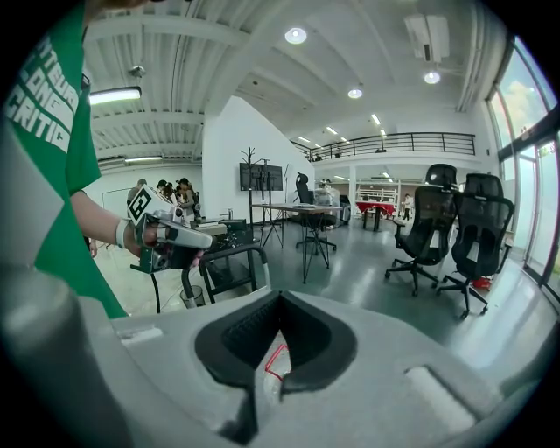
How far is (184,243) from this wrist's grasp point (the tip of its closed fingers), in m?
0.164

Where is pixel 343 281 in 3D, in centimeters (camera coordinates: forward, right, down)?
(122.4, 65.5, 57.4)

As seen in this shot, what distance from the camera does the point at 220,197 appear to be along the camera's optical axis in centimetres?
260.5

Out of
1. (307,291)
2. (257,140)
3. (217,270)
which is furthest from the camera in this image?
(257,140)

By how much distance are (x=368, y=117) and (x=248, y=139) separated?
548.8 cm

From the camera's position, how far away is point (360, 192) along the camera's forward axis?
208.11 inches

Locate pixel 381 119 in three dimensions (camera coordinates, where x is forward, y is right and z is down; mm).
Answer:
(3940, 4435, -4605)

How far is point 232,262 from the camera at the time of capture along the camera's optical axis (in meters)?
1.572

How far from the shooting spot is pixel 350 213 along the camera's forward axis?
12.560 feet

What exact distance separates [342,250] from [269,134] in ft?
11.702

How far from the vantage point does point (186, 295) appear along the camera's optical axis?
1.797ft

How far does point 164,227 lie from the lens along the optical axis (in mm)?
164

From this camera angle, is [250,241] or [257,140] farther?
[257,140]

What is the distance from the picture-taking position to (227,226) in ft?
3.693

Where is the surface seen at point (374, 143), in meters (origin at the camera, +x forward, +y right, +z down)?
(4.426, 4.106, -3.557)

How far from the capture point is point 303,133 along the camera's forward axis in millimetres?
5921

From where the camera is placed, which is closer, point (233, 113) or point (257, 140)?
point (233, 113)

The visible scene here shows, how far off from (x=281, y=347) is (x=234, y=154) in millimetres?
3475

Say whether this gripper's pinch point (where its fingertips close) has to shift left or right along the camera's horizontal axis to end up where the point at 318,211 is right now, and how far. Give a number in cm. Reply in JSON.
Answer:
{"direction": "right", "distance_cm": 33.7}

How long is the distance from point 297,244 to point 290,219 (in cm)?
209.6

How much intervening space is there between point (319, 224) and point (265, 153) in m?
2.654

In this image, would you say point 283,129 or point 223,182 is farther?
point 283,129

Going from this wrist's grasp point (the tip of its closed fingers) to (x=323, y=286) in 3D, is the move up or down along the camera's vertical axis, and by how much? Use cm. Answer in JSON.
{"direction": "down", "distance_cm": 53.7}

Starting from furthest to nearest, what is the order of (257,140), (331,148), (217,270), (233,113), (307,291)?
(331,148)
(257,140)
(233,113)
(217,270)
(307,291)

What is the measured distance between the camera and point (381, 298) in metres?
0.906

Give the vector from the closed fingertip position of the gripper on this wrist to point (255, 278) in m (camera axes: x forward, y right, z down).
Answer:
(1.285, -0.254, 0.535)

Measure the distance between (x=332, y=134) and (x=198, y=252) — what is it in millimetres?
7553
